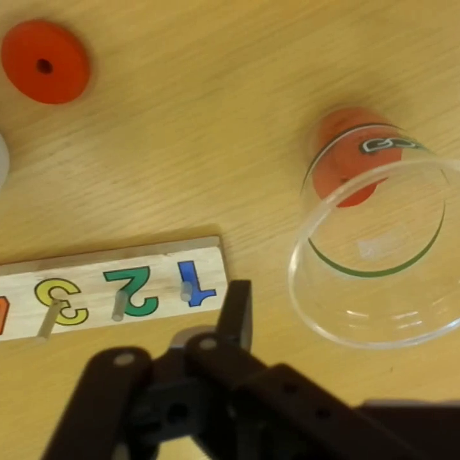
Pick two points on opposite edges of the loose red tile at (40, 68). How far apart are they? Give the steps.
True size ≈ 3.7 cm
Edge pixels: (25, 94), (65, 28)
Size in pixels = √((65 - 25)² + (94 - 28)²) = 77 px
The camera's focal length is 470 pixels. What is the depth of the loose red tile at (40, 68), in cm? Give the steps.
Distance = focal length × true size / size in pixels = 470 × 3.7 / 77 = 22.6 cm
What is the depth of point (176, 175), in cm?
27.0
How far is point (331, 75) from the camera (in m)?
0.247
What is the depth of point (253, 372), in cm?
10.0
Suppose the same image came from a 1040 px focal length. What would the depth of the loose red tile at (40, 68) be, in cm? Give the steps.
Distance = focal length × true size / size in pixels = 1040 × 3.7 / 77 = 50.0 cm
